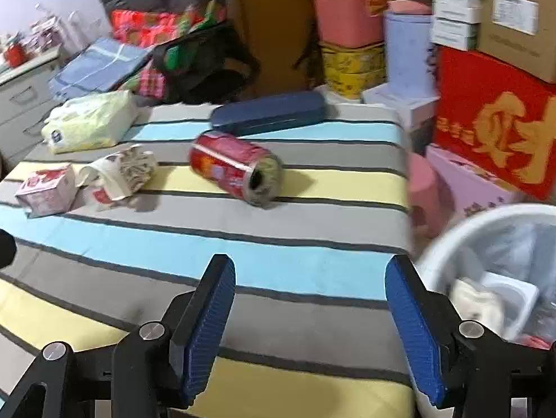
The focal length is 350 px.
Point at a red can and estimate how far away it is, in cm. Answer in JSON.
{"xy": [241, 168], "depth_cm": 27.5}
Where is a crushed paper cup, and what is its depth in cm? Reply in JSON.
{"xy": [119, 173], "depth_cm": 29.1}
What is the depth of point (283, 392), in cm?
16.7
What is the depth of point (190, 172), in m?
0.353
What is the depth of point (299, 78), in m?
1.154
